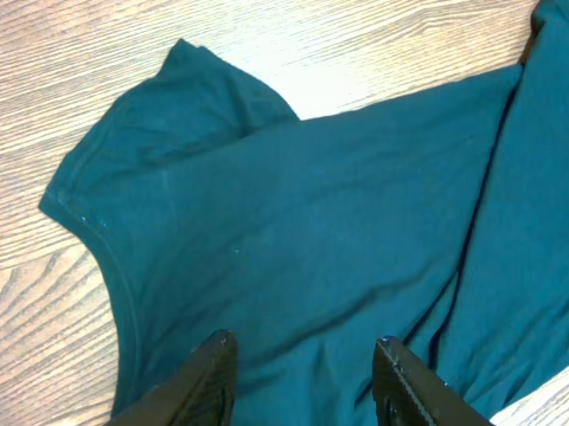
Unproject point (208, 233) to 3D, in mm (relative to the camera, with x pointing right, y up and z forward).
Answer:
(-63, -17, 328)

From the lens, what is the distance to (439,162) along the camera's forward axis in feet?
1.169

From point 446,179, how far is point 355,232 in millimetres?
104

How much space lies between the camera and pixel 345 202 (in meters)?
0.343

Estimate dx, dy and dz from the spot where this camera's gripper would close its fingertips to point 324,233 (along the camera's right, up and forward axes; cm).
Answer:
(3.0, 1.6, 24.4)

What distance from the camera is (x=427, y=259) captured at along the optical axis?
0.346 m

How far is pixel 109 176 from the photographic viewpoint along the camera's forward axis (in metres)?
0.322

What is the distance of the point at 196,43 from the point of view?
1.133 feet

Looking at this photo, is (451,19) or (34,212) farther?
(451,19)

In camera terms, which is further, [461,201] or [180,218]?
[461,201]

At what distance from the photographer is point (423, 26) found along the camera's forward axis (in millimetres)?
369

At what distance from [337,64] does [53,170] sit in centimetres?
26.1

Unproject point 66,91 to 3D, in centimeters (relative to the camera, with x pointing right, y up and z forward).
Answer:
(-18.1, 10.1, 33.1)

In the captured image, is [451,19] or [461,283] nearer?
[461,283]

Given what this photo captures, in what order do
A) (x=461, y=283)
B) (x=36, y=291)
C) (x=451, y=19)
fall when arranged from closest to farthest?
1. (x=36, y=291)
2. (x=461, y=283)
3. (x=451, y=19)

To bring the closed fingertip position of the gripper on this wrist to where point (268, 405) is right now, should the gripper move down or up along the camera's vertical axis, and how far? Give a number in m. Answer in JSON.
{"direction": "down", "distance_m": 0.125}

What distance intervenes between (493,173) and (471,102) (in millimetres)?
73

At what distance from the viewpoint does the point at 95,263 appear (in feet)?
1.052

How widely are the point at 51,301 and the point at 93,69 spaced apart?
19.4 cm

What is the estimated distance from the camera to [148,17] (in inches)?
13.51

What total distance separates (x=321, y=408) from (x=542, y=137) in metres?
0.333

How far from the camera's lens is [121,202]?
32.1cm

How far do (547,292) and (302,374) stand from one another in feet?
0.806

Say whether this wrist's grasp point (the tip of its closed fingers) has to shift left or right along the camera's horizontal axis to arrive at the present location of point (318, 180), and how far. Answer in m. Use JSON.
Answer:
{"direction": "right", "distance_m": 0.025}

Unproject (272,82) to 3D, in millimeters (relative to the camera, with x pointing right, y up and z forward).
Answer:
(-11, 118, 349)

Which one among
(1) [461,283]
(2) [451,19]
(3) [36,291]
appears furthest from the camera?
(2) [451,19]

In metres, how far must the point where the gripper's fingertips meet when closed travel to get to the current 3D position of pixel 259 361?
0.247
